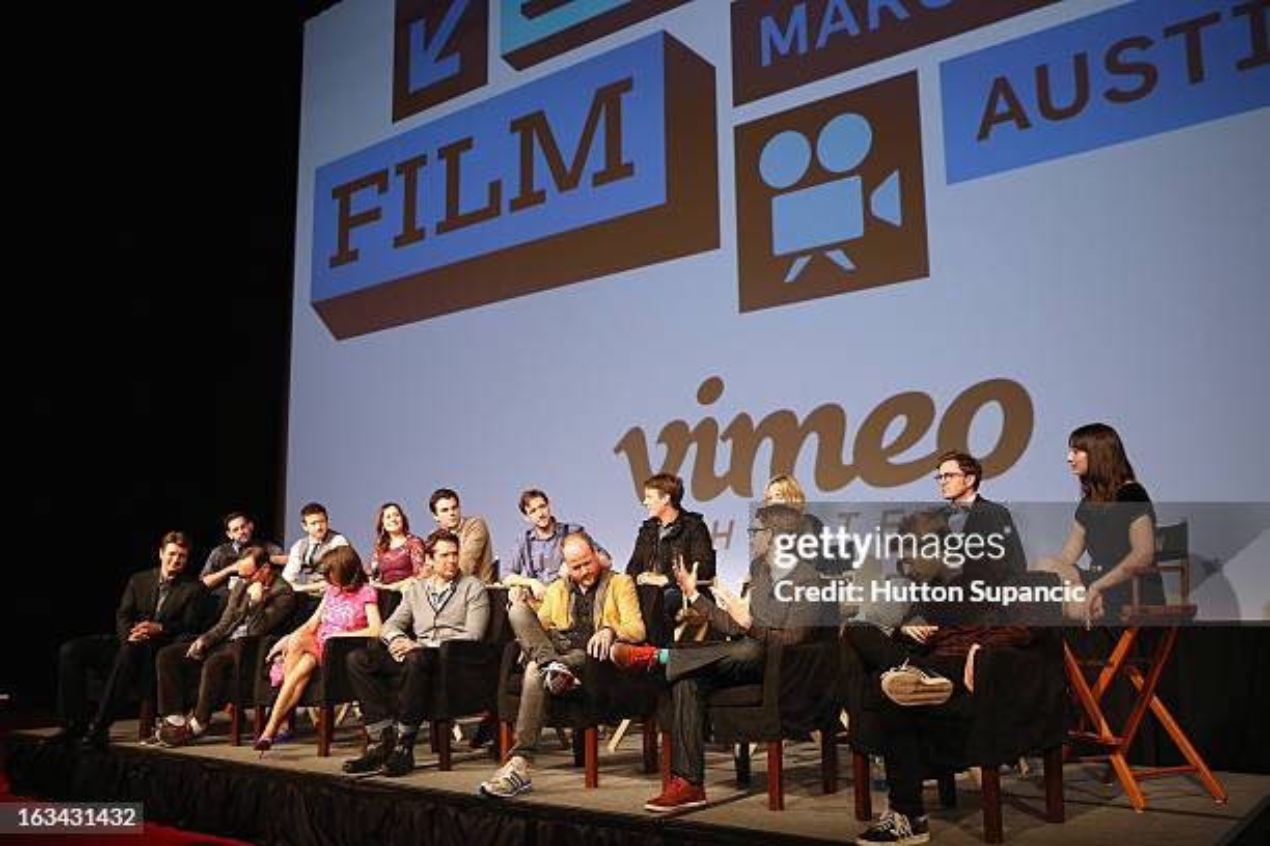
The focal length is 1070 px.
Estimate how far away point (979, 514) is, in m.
3.055
